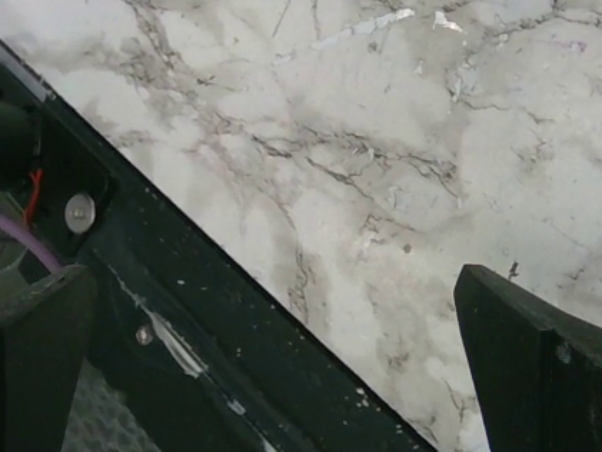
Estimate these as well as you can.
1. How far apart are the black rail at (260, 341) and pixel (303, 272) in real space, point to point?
Roughly 49 mm in a straight line.
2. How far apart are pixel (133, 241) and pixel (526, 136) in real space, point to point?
Roughly 258 mm in a straight line.
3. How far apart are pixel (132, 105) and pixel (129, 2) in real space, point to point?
Roughly 75 mm in a straight line.
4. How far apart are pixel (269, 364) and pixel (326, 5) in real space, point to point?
Roughly 207 mm in a straight line.
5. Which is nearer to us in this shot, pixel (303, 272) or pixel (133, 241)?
It's pixel (303, 272).
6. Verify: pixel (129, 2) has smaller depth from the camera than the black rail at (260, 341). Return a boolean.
False
